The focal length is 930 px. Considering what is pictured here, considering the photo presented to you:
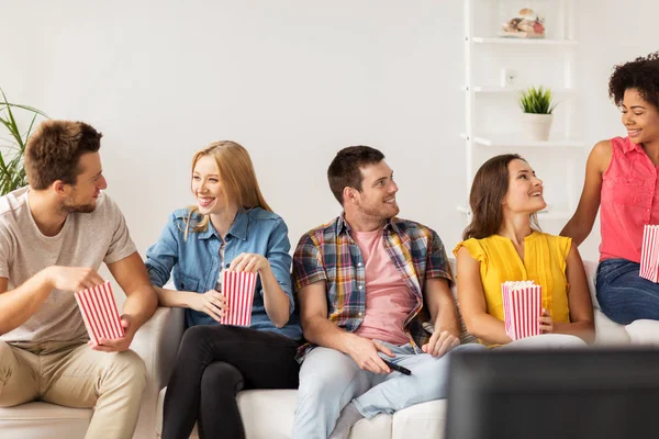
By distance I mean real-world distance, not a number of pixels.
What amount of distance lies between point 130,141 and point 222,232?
1.82 m

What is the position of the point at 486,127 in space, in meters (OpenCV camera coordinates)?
(0.83, -0.49, 4.93)

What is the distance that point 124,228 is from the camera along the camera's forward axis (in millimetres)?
2881

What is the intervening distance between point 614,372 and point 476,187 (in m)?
2.60

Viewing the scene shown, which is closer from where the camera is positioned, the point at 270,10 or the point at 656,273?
the point at 656,273

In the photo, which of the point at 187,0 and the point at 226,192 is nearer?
the point at 226,192

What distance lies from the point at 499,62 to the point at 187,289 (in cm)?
258

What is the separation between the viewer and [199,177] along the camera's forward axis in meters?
2.91

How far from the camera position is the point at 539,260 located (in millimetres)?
2938

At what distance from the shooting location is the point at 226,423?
256 centimetres

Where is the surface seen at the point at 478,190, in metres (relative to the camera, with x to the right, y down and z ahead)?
(0.48, -0.09, 2.99)

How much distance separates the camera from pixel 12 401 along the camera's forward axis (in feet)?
8.46

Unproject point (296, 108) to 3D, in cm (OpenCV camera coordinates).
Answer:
(-17, -57, 474)

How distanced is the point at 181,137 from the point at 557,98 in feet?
6.55

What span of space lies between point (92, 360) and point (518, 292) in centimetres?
122

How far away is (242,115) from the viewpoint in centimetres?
470

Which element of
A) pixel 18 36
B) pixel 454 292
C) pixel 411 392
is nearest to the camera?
pixel 411 392

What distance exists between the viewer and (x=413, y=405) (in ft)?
8.48

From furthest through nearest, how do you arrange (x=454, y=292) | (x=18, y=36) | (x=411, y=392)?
(x=18, y=36) → (x=454, y=292) → (x=411, y=392)

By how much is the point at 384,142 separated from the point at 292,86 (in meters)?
0.56

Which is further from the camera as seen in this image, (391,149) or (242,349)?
(391,149)

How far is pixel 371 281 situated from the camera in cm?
297

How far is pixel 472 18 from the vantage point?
15.5ft
